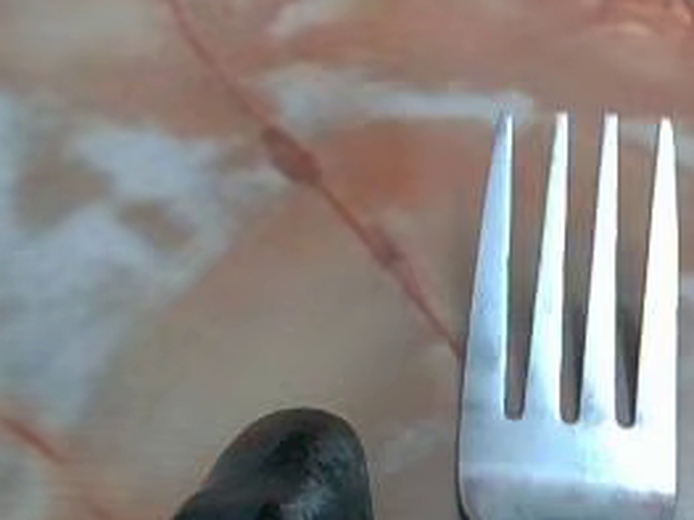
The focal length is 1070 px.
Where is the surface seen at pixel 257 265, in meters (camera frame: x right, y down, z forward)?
(-0.011, 0.001, 0.136)

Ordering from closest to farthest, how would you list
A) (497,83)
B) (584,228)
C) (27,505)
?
(27,505) → (584,228) → (497,83)

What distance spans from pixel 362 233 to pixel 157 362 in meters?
0.03

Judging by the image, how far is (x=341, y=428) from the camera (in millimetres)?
104

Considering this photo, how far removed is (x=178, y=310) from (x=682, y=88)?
79 mm

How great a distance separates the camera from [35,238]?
14.1 cm

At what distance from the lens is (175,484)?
0.377 ft

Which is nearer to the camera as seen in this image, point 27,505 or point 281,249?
point 27,505

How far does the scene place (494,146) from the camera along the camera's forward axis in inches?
5.71

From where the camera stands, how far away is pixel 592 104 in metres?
0.15

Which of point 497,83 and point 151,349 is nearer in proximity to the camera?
point 151,349

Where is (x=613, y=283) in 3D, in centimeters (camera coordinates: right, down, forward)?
(3.2, 0.3, 12.5)

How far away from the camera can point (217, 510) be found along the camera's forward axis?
0.262ft

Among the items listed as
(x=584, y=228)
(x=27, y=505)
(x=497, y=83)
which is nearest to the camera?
(x=27, y=505)

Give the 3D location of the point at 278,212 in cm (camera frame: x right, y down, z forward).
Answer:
(-0.8, -0.6, 14.1)

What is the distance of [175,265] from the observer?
0.448ft

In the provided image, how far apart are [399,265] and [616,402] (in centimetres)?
3.3

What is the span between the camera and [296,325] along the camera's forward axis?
12.8 centimetres

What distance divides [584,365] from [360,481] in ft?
0.10

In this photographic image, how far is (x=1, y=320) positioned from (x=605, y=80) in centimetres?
8.9

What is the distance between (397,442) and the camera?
11.6cm

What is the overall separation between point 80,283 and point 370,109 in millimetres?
47
